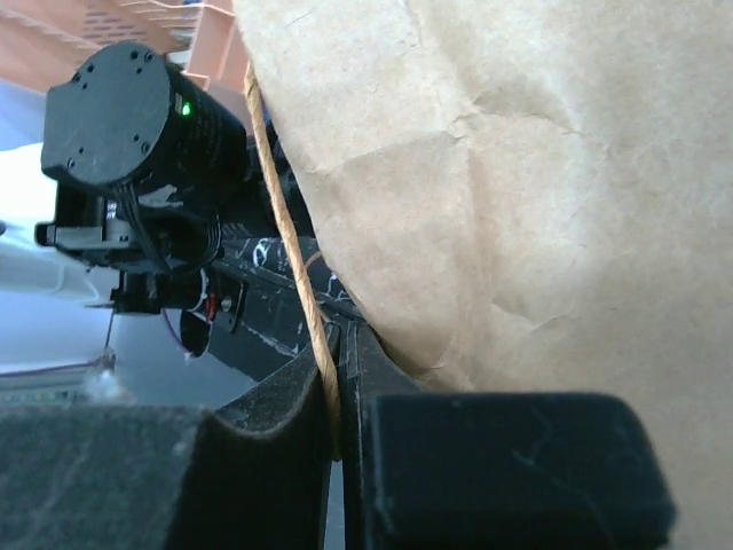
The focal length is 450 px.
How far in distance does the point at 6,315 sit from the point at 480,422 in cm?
91.8

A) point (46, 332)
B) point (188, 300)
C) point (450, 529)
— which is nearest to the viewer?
point (450, 529)

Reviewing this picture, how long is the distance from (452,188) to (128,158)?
0.116m

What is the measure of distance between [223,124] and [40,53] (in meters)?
0.637

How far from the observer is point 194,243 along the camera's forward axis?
0.837ft

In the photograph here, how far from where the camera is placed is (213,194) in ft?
0.644

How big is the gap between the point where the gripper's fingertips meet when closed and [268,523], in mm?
109

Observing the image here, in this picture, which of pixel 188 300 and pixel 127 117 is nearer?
pixel 127 117

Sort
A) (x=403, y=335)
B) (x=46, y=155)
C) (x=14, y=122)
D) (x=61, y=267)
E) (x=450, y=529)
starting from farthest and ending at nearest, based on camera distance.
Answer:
(x=14, y=122), (x=61, y=267), (x=46, y=155), (x=403, y=335), (x=450, y=529)

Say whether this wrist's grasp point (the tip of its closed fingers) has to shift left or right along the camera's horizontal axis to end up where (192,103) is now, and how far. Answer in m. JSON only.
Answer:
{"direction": "left", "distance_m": 0.057}

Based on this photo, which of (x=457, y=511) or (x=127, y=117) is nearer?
(x=457, y=511)

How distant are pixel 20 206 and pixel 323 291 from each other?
278 millimetres

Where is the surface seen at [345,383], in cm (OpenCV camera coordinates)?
(-0.4, 2.1, 9.1)

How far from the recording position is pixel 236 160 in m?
0.197

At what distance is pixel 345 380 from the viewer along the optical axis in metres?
0.092

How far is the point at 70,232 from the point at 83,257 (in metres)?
0.024

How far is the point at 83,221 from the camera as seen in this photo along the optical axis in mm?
247

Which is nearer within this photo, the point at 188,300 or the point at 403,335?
the point at 403,335

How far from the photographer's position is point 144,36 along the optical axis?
2.281 feet

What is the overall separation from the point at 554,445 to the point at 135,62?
18.8 cm

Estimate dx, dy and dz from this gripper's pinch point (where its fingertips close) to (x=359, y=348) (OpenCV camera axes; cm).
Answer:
(0.6, 0.0, -3.7)

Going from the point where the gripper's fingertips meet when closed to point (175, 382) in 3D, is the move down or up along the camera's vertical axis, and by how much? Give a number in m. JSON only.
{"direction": "down", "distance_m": 0.136}

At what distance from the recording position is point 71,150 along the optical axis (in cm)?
16.9

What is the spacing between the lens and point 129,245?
244 mm

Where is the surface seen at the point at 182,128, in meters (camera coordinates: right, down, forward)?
(-0.067, -0.055, 0.164)

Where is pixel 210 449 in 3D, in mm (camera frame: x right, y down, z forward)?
(-11, 12, 31)

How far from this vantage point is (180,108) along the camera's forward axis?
16.1cm
